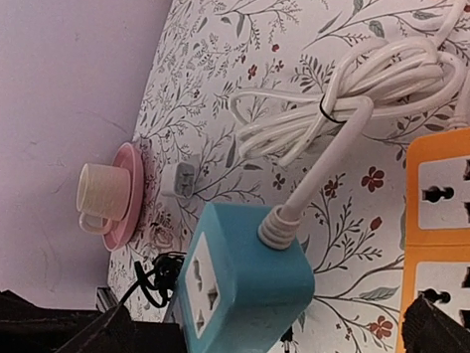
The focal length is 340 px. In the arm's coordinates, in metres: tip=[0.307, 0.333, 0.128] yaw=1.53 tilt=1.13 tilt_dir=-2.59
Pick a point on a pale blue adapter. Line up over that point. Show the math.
Pale blue adapter: at (241, 292)
Spot straight below the gripper: (431, 295)
Error right in the image ≈ -0.006 m
Error up in the image ≈ 0.011 m
Image right, in the arm's axes = (cos(yaw), sin(yaw)) = (cos(1.53), sin(1.53)) = (0.041, 0.999)
Image up, in the arm's axes = (-sin(yaw), cos(yaw)) = (-0.999, 0.041)
Move = error right · image right + error up · image up = -0.006 · (0.041, 0.999) + 0.011 · (-0.999, 0.041) = (-0.011, -0.006) m
Target = tip + move = (0.307, 0.333) + (-0.011, -0.006) = (0.296, 0.327) m
Length of the move = √((-0.011)² + (-0.006)²) = 0.013 m
Lined up before the move (within 0.02 m)? 0.013 < 0.02, so yes
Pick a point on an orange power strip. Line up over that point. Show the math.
Orange power strip: at (456, 251)
Spot straight below the gripper: (431, 295)
Error right in the image ≈ 0.028 m
Error up in the image ≈ 0.021 m
Image right, in the arm's axes = (cos(yaw), sin(yaw)) = (cos(1.53), sin(1.53)) = (0.041, 0.999)
Image up, in the arm's axes = (-sin(yaw), cos(yaw)) = (-0.999, 0.041)
Move = error right · image right + error up · image up = 0.028 · (0.041, 0.999) + 0.021 · (-0.999, 0.041) = (-0.020, 0.029) m
Target = tip + move = (0.307, 0.333) + (-0.020, 0.029) = (0.287, 0.362) m
Length of the move = √((-0.020)² + 0.029²) = 0.035 m
Lined up before the move (within 0.02 m)? 0.035 ≥ 0.02, so no
